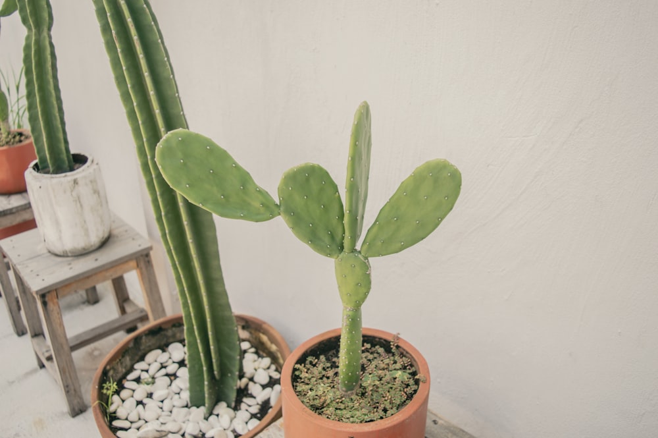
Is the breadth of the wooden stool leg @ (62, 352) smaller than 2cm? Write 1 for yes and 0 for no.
0

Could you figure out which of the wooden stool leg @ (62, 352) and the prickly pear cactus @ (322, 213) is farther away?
It would be the wooden stool leg.

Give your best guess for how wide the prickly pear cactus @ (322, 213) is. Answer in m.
0.409m, roughly.

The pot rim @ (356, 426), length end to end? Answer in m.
Somewhere around 0.230m.

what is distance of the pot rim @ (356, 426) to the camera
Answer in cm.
Approximately 113.5cm.

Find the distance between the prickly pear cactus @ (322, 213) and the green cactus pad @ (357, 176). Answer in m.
Straight line: 0.096m.

